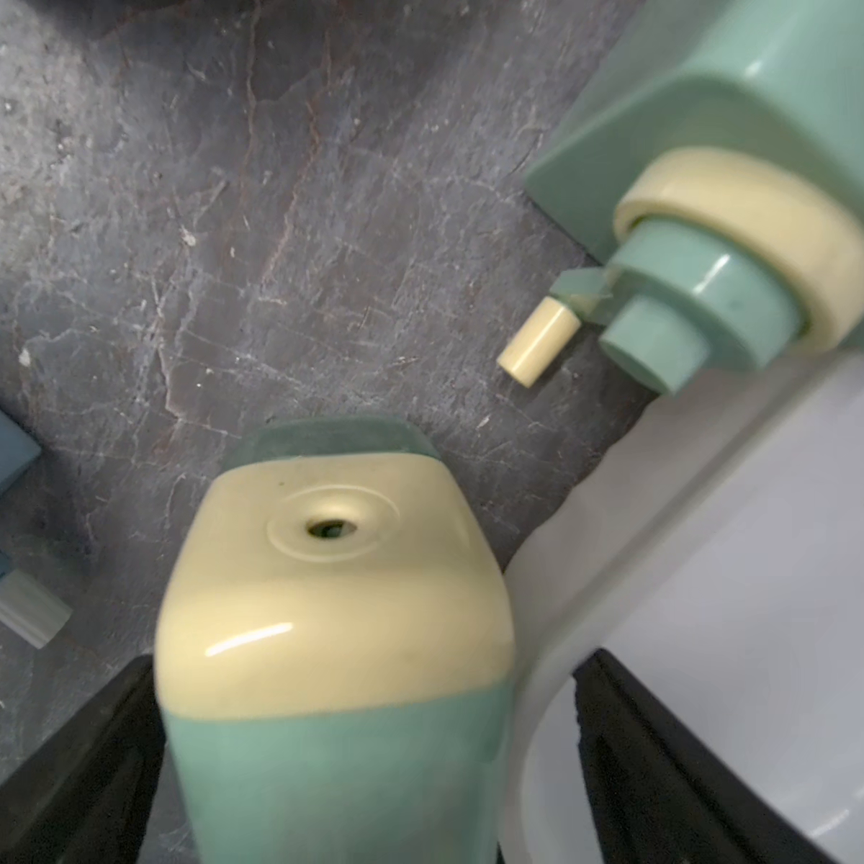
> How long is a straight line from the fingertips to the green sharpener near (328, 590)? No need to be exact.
Around 4 centimetres, I'd say.
